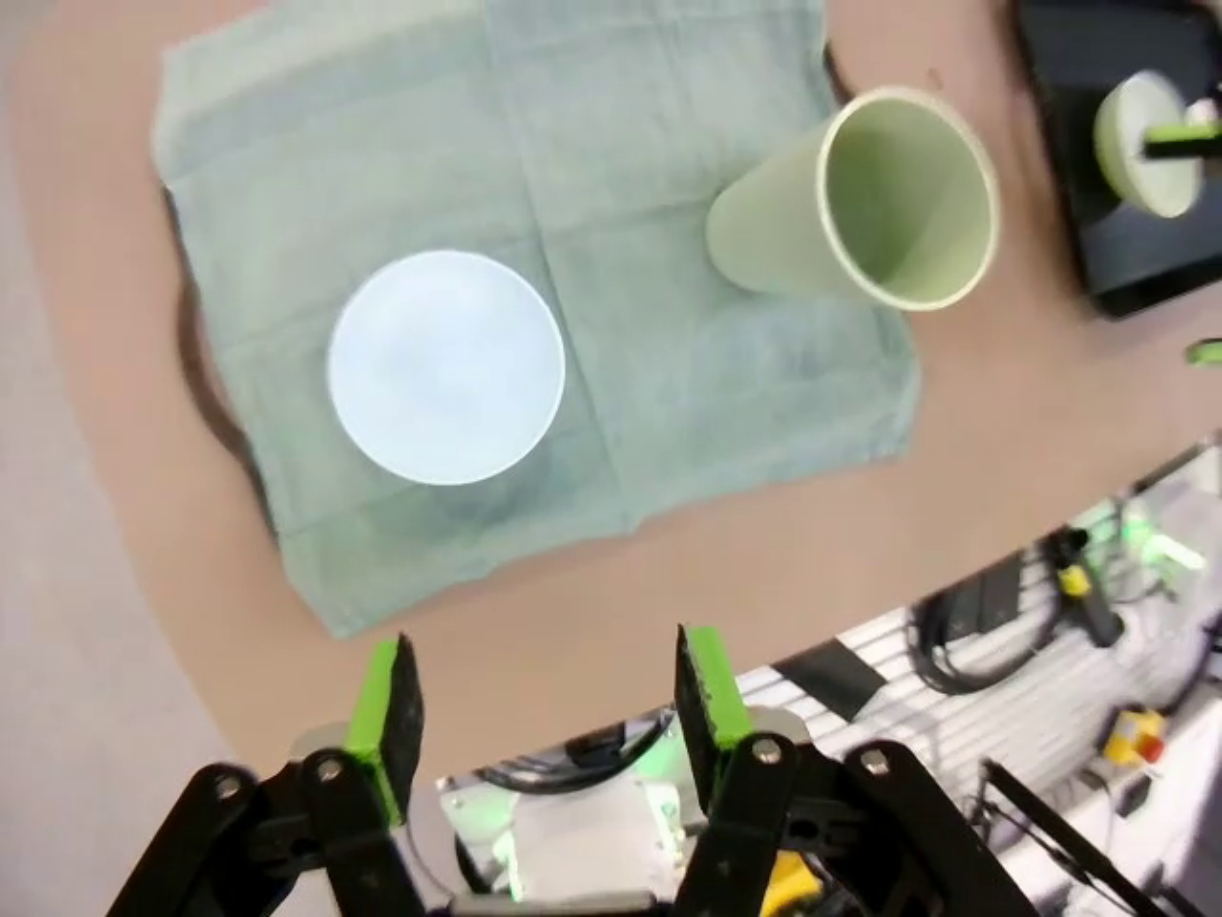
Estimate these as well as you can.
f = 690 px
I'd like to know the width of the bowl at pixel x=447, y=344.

Around 123 millimeters, I'd say.

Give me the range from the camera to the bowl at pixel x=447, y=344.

349 millimeters from the camera.

